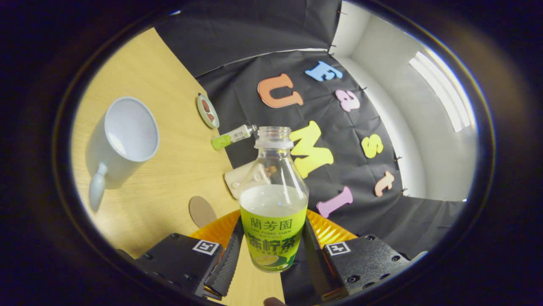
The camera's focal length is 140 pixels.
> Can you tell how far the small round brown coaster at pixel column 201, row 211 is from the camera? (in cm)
27.4cm
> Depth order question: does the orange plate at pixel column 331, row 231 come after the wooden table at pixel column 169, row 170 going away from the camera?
no
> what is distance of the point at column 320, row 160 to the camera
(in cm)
88.6cm
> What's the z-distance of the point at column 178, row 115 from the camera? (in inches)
14.0in
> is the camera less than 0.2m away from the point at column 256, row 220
yes
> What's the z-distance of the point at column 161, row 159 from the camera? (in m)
0.213m
